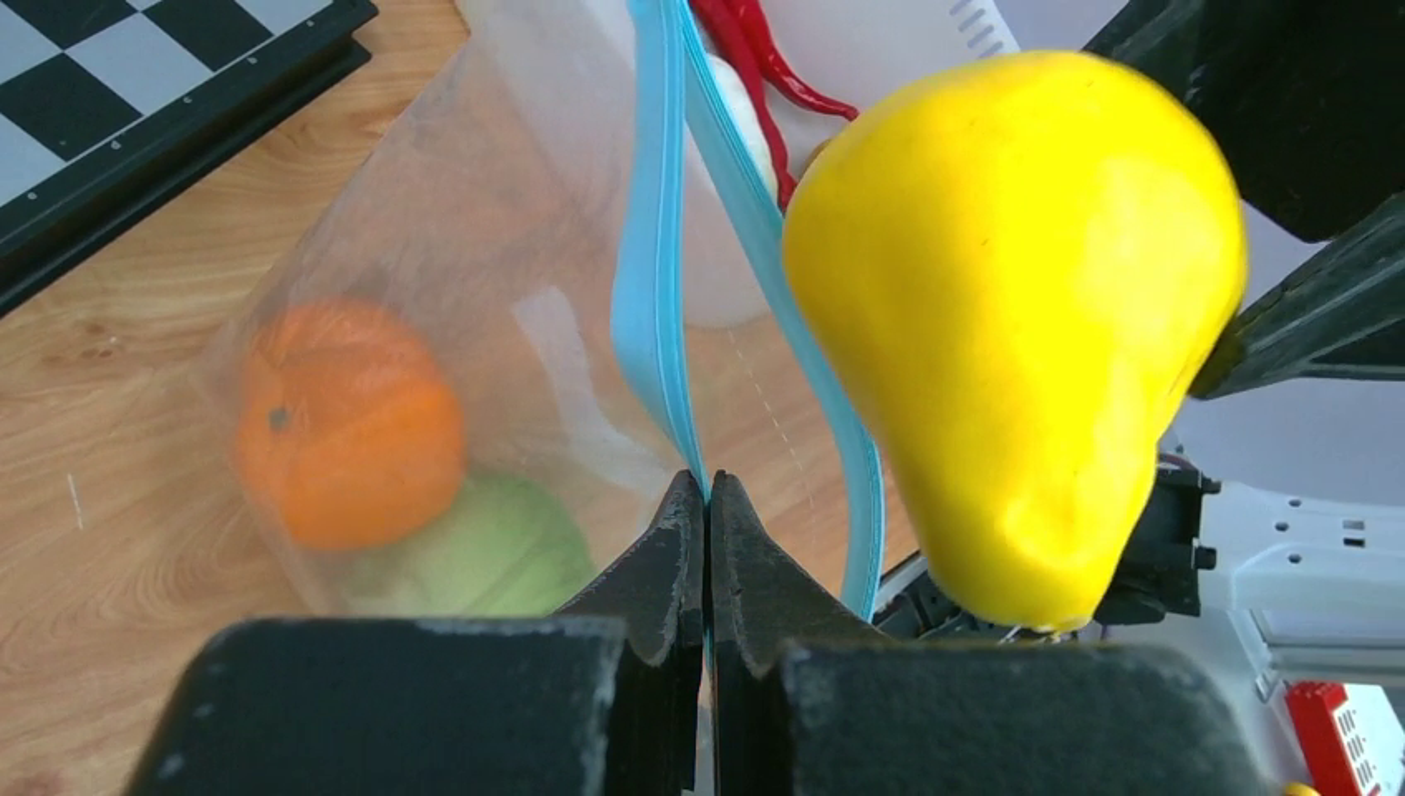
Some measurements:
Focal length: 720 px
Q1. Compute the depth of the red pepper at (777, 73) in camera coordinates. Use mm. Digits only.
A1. 517

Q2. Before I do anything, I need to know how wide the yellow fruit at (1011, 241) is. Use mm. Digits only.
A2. 58

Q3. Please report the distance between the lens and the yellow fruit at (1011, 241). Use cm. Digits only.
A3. 9

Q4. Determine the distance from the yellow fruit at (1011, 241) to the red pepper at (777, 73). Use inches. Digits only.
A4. 19

